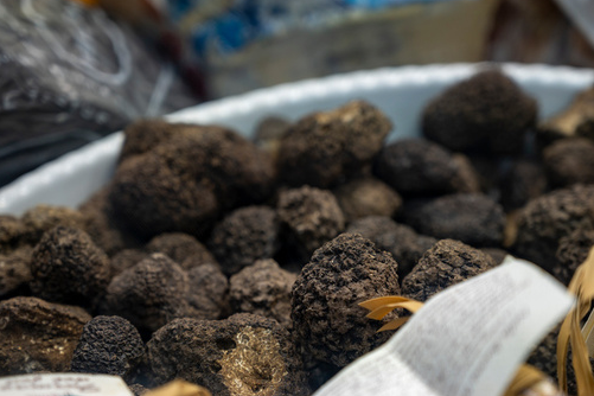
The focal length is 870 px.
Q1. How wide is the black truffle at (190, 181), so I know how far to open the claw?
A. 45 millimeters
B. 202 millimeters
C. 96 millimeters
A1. A.

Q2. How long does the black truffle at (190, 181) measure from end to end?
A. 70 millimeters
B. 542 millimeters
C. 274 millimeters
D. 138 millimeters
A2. A.

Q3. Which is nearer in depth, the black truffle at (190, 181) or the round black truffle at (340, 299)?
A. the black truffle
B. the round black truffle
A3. B.

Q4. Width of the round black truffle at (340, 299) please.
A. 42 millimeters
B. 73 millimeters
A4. A.

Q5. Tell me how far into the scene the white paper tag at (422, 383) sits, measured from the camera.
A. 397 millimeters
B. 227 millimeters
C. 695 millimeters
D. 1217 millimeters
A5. B.

